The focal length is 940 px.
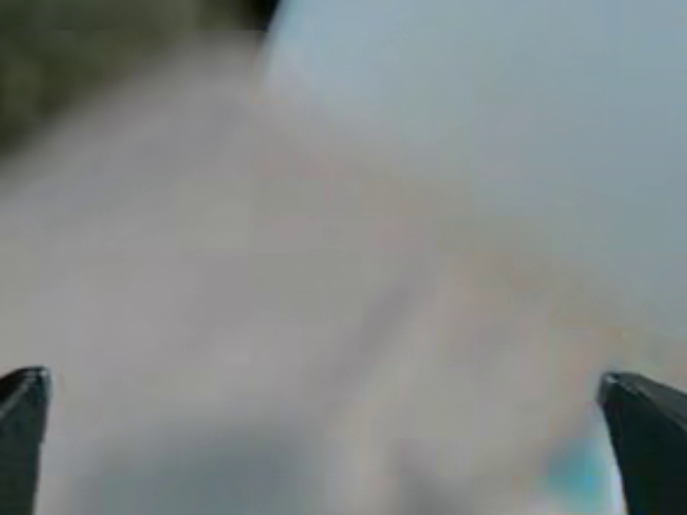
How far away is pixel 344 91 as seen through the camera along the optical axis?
0.40 metres

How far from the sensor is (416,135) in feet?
1.32

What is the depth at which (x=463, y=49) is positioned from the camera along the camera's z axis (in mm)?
385

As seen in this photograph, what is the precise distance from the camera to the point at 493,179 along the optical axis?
0.40m
